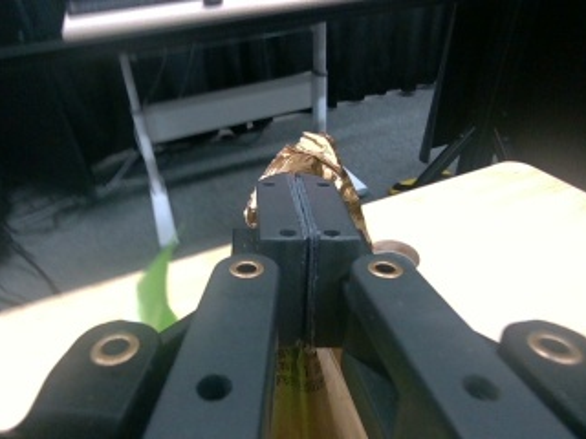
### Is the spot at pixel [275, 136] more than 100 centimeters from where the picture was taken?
yes

